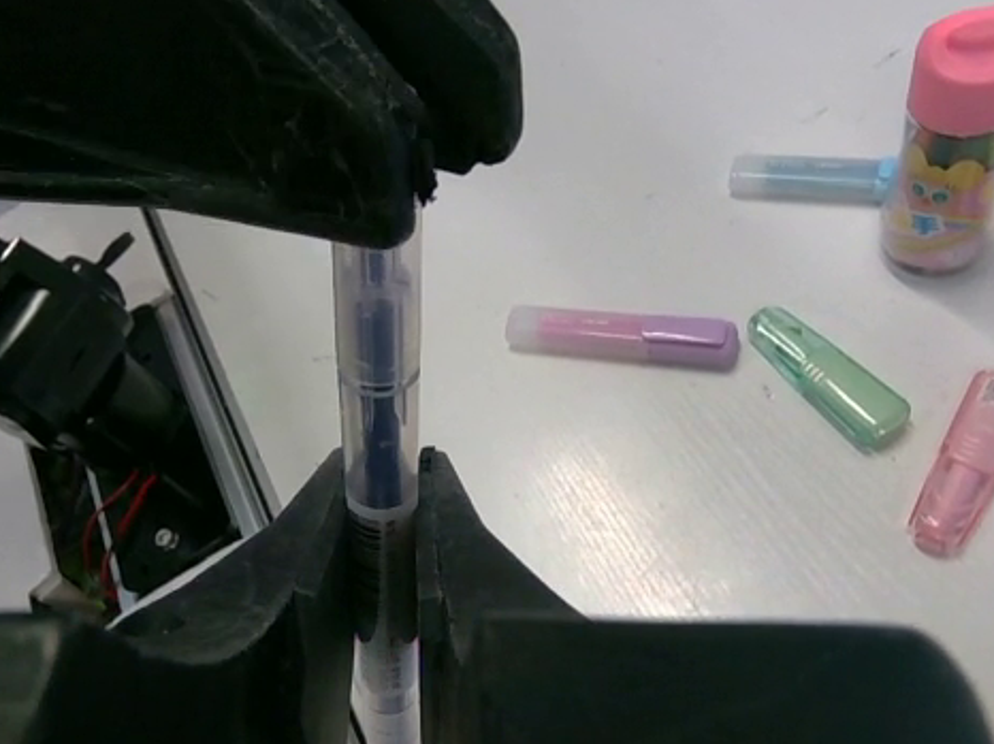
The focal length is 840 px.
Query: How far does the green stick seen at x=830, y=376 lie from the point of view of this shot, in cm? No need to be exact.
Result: about 38 cm
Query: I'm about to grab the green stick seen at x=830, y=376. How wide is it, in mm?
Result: about 27 mm
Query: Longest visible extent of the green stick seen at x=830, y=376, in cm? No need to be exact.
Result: about 8 cm
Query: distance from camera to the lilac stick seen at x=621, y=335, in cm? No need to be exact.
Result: about 43 cm
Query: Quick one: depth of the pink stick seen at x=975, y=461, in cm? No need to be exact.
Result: about 34 cm
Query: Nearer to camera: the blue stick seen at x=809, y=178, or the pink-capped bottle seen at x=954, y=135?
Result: the pink-capped bottle
